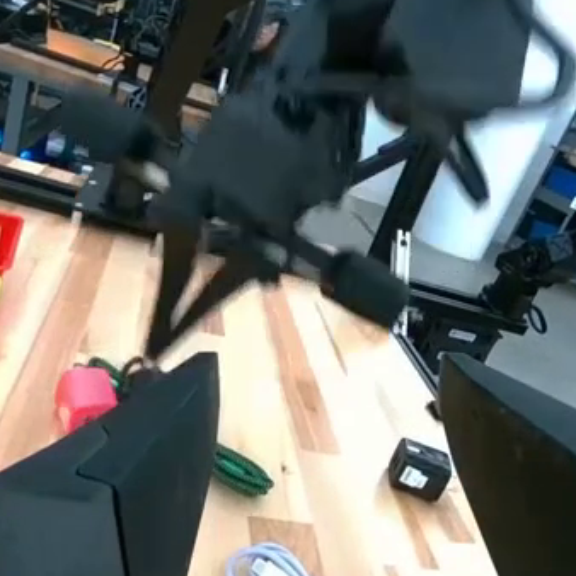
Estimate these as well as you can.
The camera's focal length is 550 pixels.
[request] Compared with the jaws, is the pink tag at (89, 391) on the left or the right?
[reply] Left.
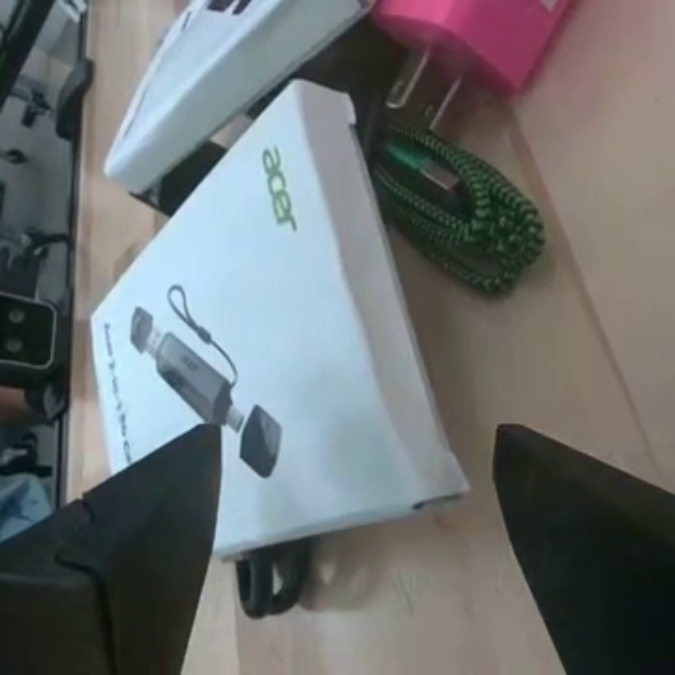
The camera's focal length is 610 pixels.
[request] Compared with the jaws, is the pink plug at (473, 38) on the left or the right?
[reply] Right.
